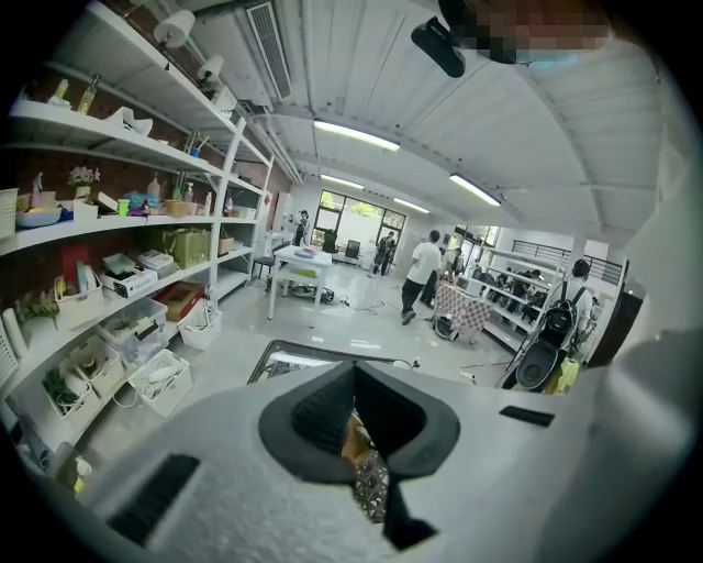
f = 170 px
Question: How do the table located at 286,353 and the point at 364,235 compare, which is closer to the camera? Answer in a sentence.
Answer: The nearer to the camera, of the table located at 286,353 and the point at 364,235, is the table located at 286,353.

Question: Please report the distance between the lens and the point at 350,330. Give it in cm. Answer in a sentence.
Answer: The point at 350,330 lies at roughly 204.6 cm from the camera.

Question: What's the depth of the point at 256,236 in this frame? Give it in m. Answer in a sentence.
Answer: The point at 256,236 lies at roughly 2.297 m from the camera.

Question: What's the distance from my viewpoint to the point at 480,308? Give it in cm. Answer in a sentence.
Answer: From the viewpoint of this photo, the point at 480,308 is 224.1 cm away.

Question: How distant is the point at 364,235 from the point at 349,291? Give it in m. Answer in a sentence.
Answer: The estimated distance from the point at 364,235 to the point at 349,291 is 2.308 m.

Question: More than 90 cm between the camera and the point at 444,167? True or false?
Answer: true

